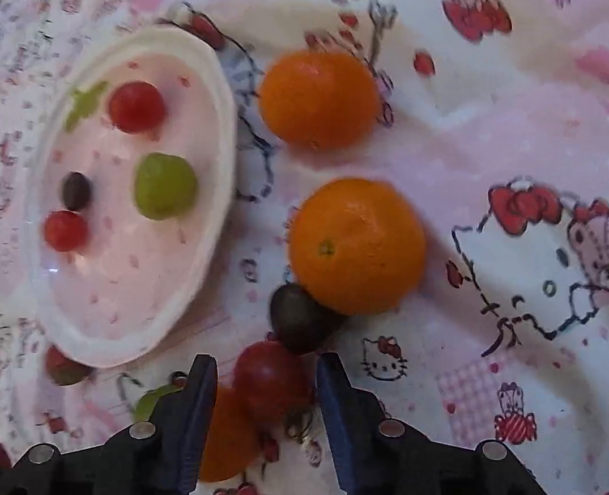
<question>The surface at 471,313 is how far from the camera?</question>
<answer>4.0 in</answer>
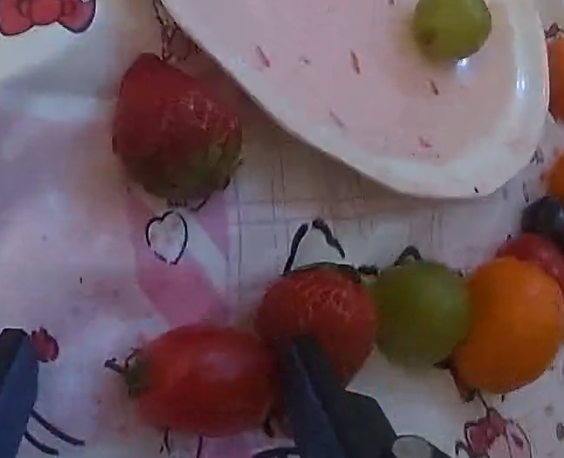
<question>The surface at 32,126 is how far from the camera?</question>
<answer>4.5 in</answer>
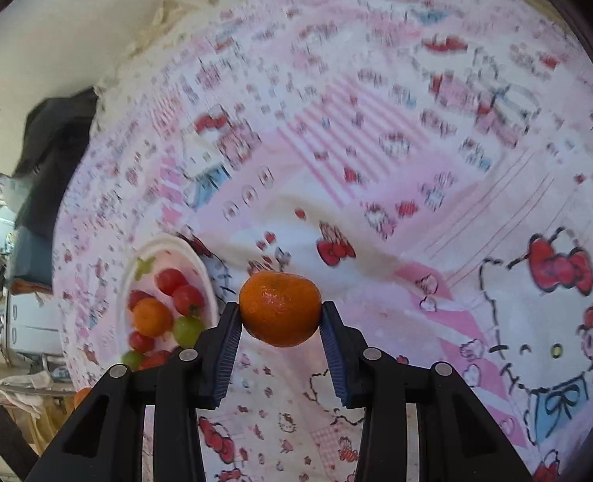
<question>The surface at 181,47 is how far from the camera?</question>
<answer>19.1 in</answer>
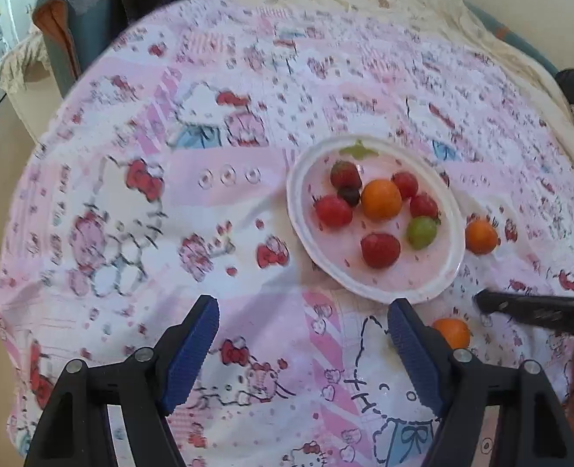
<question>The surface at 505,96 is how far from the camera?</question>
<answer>19.3 in</answer>
